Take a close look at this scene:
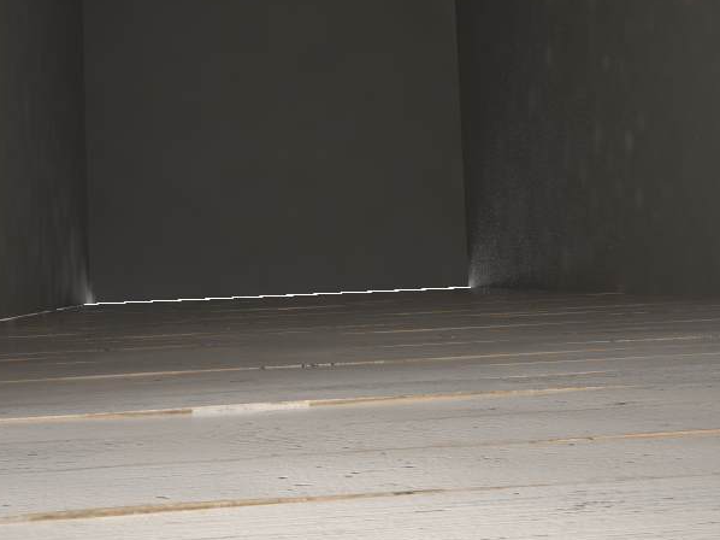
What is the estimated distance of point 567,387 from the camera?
1168 millimetres

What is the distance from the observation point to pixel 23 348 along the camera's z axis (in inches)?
91.9

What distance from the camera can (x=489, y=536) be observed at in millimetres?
554

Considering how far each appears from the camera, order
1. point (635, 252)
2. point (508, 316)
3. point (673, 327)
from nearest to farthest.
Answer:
point (673, 327) < point (508, 316) < point (635, 252)

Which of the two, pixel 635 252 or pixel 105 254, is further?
pixel 105 254

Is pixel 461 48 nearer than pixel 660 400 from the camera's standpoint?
No

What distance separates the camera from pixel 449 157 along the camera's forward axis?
7.60m

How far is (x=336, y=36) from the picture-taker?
751 centimetres

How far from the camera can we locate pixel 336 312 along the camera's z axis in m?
3.67

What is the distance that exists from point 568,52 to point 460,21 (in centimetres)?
241

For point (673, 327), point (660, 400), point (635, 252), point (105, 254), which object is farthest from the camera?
point (105, 254)

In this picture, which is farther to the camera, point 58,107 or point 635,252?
point 58,107

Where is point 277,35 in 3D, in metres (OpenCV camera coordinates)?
(-0.58, -1.66, 7.46)

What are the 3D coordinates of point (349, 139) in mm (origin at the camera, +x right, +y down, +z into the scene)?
(-73, -928, 7517)

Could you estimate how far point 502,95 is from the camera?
642 centimetres

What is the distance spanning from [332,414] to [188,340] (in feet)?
4.56

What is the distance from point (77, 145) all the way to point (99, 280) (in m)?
0.98

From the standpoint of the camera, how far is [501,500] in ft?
2.08

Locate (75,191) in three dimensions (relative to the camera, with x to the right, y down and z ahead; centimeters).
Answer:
(-180, -50, 671)

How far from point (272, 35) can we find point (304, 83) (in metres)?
0.41

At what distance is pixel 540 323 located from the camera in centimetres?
247

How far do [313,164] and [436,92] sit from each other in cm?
103

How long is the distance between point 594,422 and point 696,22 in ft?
10.4
